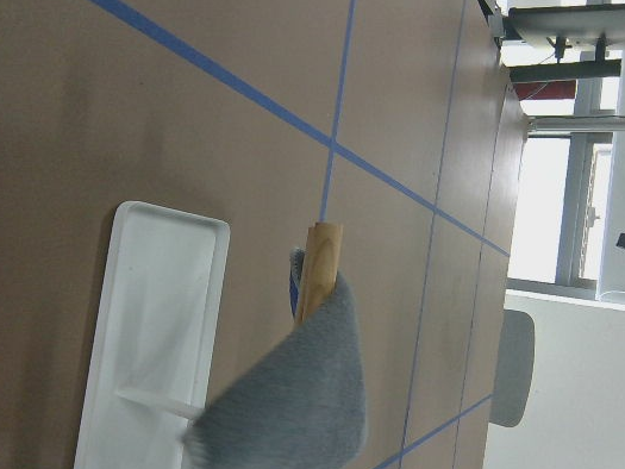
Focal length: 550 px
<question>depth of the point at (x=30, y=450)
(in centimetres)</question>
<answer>29.4cm</answer>
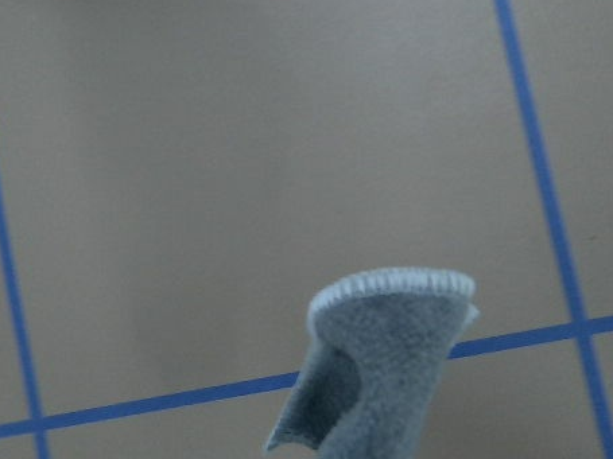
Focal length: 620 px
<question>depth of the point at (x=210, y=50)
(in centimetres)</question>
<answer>47.7cm</answer>
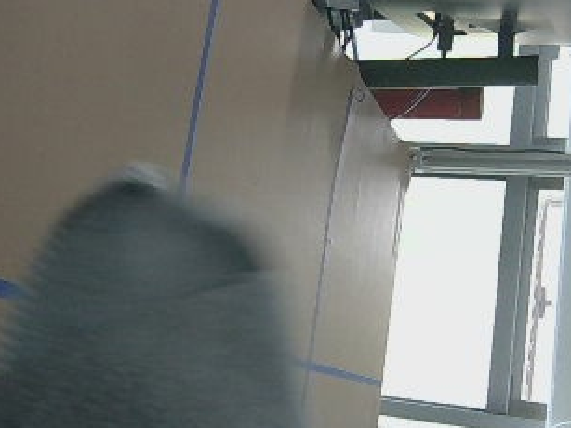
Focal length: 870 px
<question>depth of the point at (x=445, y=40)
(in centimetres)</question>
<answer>125.6cm</answer>
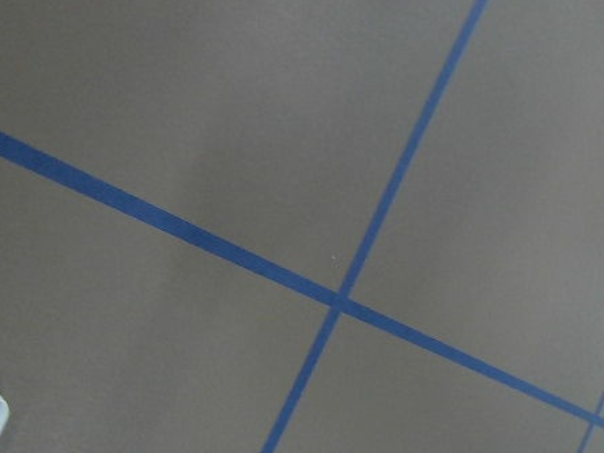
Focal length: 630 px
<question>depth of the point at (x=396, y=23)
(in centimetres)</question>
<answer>40.3cm</answer>
